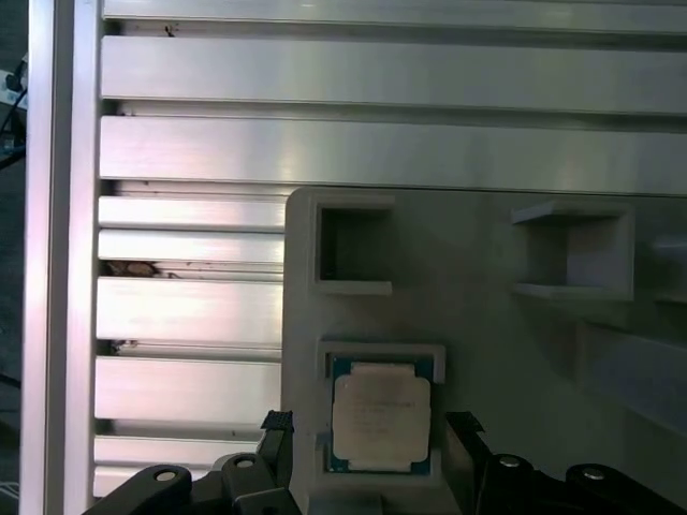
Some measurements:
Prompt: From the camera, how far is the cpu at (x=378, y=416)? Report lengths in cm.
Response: 18.7 cm

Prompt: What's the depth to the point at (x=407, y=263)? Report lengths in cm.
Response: 20.1 cm

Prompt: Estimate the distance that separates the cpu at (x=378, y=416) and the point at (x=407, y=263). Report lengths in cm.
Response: 7.1 cm

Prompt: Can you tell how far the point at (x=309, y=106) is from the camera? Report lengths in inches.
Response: 8.2 in

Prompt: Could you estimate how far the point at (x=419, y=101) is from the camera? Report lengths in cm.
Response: 20.7 cm

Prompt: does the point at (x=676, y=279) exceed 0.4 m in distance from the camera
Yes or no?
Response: no

